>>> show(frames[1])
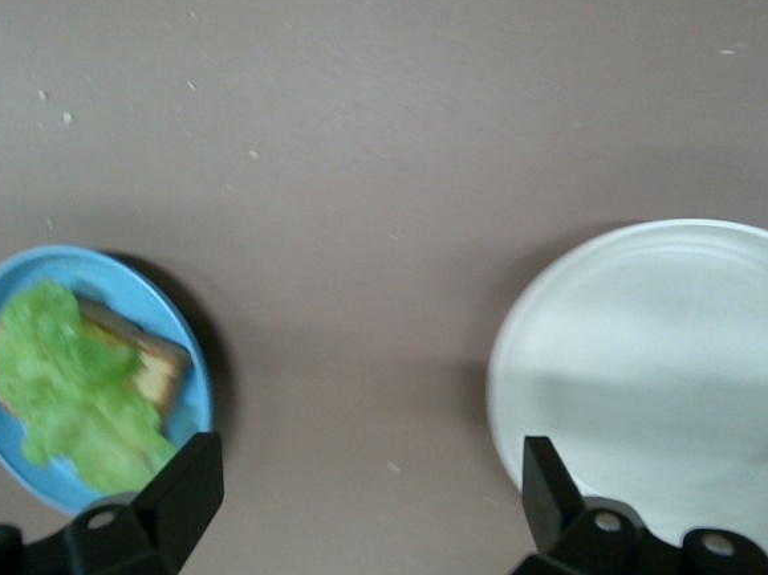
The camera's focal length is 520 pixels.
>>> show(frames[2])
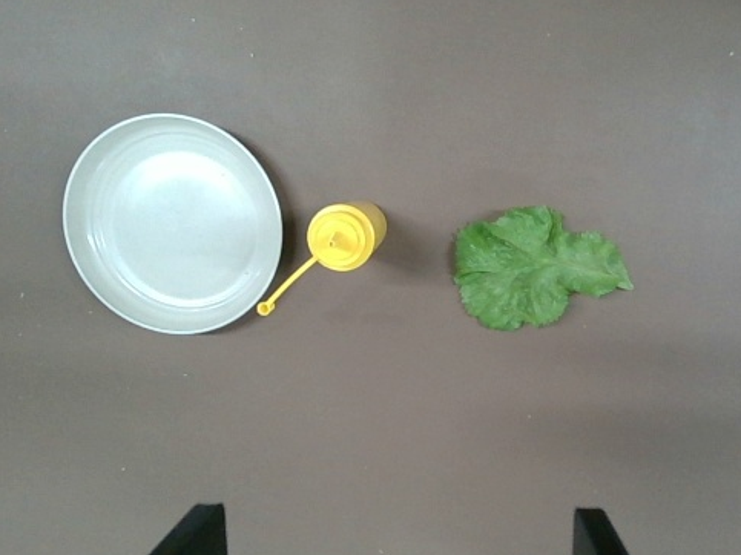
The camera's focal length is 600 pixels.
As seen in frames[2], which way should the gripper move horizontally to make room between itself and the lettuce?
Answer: left
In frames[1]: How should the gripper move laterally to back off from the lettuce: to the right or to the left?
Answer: right
